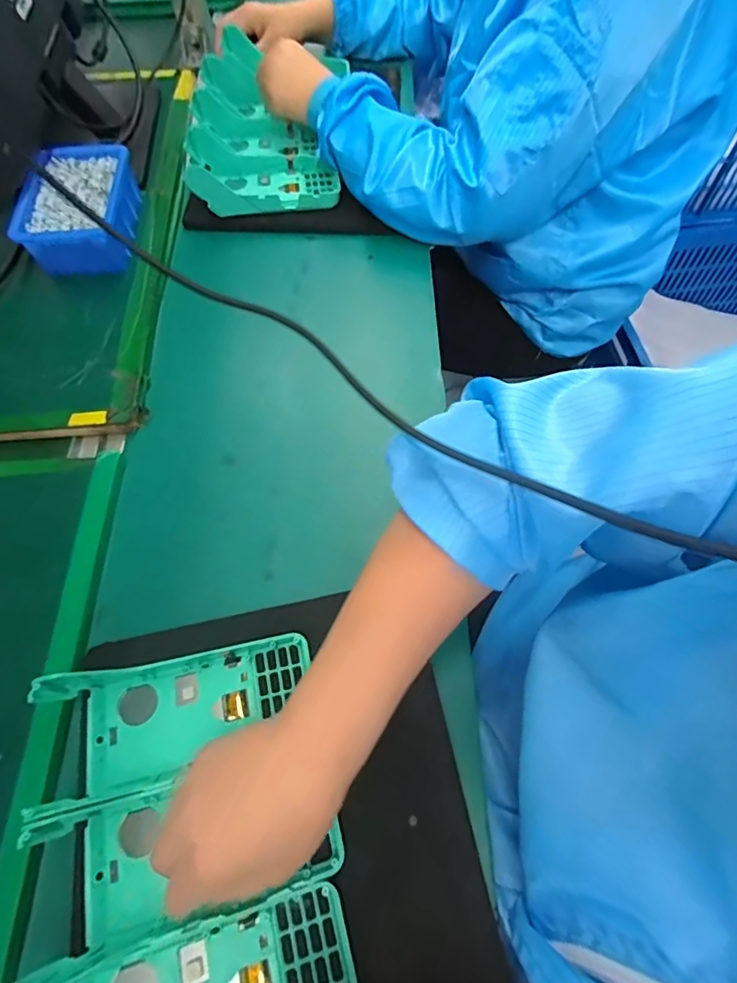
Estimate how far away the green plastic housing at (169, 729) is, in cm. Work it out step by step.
Opposite edges: (28, 702), (310, 652)
Real span ≈ 19.0 cm
Apparent span = √((310 - 28)² + (702 - 652)²) = 286 px
Focal length ≈ 500 px
Depth = focal length × real span / apparent span = 500 × 19.0 / 286 = 33.2 cm
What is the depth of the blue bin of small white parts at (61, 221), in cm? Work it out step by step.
Opposite edges: (13, 211), (140, 211)
Real span ≈ 13.7 cm
Apparent span = 140 - 13 = 127 px
Depth = focal length × real span / apparent span = 500 × 13.7 / 127 = 53.9 cm
